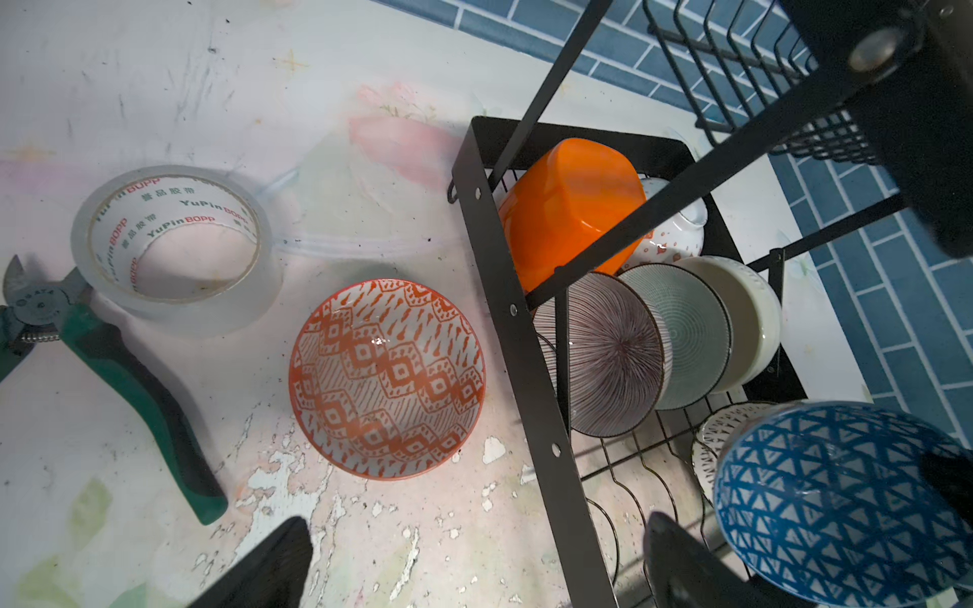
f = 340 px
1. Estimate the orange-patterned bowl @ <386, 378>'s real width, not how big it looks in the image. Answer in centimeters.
approx. 11.7 cm
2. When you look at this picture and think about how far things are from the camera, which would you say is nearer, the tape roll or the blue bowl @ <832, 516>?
the blue bowl
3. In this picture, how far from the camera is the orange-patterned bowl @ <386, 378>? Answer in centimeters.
approx. 25.4 cm
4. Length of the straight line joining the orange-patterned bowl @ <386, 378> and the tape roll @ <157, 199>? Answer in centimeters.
approx. 17.9 cm
